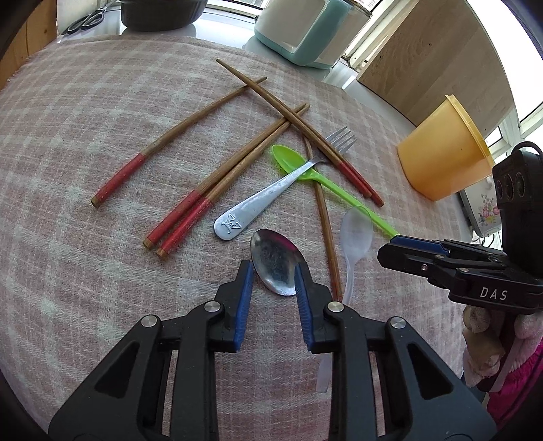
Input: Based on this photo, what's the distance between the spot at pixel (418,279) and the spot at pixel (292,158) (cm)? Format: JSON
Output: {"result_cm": 20.6}
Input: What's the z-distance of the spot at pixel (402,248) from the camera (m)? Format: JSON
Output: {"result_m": 0.129}
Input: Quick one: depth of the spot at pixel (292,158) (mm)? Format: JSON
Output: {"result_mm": 173}
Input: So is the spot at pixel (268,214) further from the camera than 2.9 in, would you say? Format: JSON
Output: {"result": true}
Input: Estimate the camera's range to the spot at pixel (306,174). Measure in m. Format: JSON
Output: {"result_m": 0.173}
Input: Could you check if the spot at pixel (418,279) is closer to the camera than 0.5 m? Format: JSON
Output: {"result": true}
